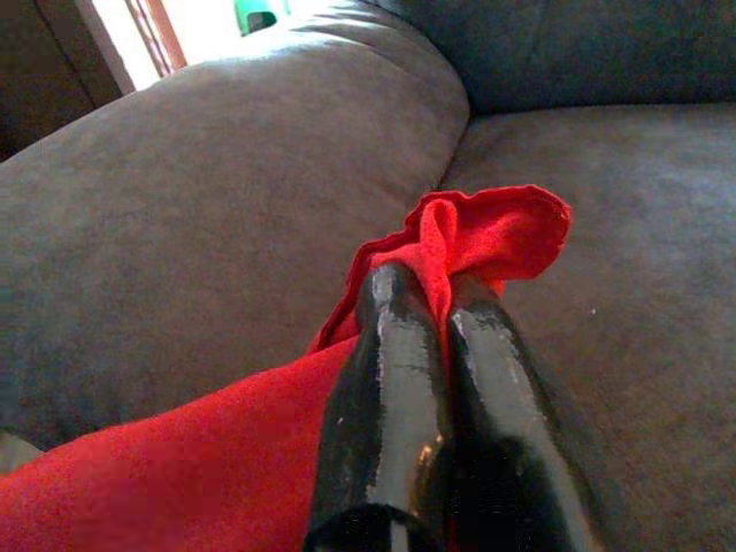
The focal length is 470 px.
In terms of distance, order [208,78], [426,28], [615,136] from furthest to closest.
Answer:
[426,28]
[615,136]
[208,78]

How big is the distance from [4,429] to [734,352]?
0.368 meters

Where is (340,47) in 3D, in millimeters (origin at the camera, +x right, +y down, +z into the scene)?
(-27, -216, 452)

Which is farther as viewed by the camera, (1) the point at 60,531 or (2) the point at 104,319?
(2) the point at 104,319

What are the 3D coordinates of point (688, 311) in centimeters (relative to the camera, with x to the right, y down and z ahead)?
(18.4, 2.4, 26.6)

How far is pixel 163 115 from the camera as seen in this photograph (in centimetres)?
30.8

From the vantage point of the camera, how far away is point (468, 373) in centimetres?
6.3

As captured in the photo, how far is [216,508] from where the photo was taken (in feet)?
0.297

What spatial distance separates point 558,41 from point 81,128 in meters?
0.470

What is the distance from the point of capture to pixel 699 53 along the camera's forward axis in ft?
1.540

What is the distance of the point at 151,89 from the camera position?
0.347 m

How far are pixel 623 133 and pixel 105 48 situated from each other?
972 mm

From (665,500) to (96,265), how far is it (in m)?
0.279

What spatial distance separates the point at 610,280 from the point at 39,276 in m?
0.318

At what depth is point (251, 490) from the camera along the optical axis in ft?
0.295

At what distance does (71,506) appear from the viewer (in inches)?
3.85

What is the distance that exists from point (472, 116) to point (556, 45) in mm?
116

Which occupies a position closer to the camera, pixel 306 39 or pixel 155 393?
pixel 155 393

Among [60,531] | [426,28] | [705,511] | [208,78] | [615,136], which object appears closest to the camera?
[60,531]

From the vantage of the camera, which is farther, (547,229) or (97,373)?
(97,373)

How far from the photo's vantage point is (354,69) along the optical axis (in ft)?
1.409

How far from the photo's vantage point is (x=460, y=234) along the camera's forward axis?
10.1 cm

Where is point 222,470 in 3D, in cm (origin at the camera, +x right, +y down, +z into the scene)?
(-2.9, 4.0, 9.2)
